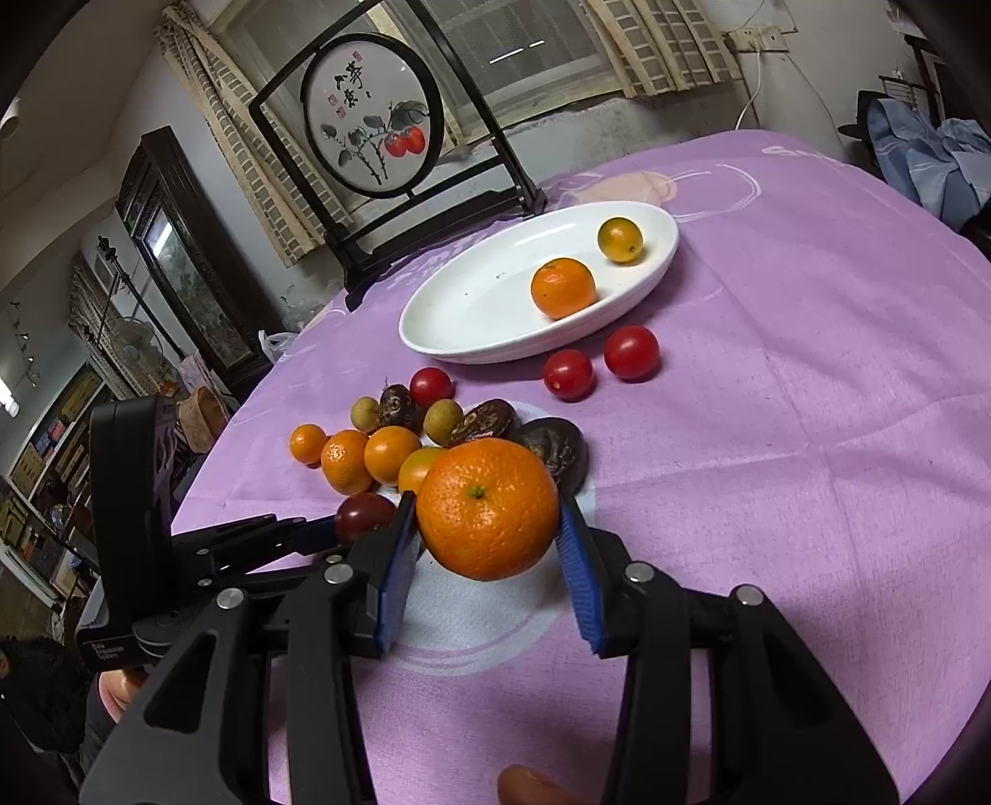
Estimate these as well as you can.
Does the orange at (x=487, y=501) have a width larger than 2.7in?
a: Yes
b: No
b
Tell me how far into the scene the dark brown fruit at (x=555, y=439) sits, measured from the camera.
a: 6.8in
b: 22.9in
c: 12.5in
a
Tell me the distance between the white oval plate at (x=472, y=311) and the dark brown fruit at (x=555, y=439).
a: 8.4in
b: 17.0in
a
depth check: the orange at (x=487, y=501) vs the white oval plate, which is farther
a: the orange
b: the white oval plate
b
